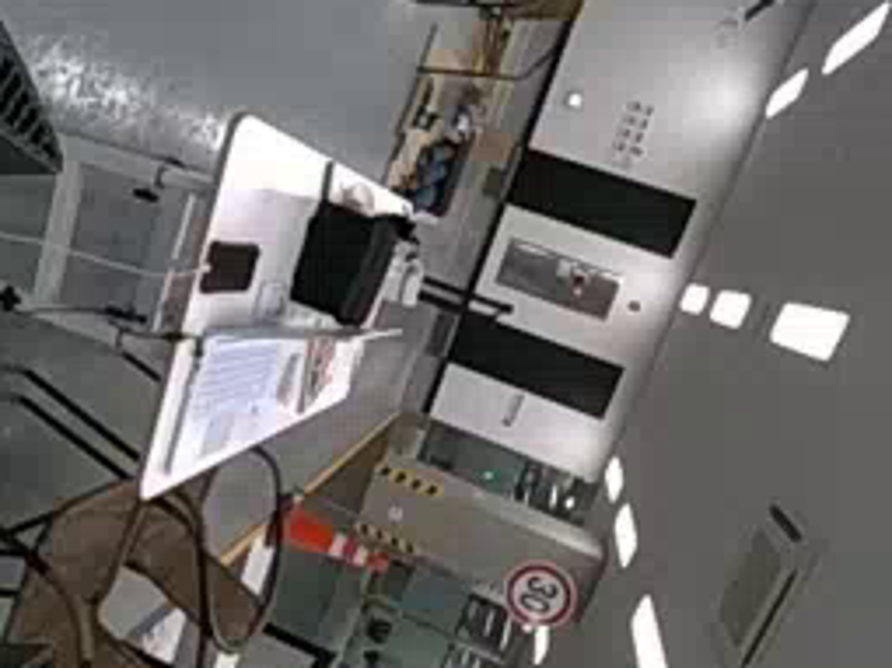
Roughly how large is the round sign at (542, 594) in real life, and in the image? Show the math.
Physical span ~ 44.3 cm
Edges: (508, 594), (575, 594)
Span in the image = 575 - 508 = 67 px
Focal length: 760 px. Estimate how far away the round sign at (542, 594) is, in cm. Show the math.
Distance from the camera = focal length * physical span / span in the image = 760 * 44.3 / 67 = 502.5 cm
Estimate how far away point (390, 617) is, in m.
10.305
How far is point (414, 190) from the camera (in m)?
4.805
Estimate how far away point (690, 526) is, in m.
5.293
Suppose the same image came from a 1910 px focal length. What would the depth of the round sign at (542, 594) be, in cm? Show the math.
Distance from the camera = focal length * physical span / span in the image = 1910 * 44.3 / 67 = 1262.9 cm
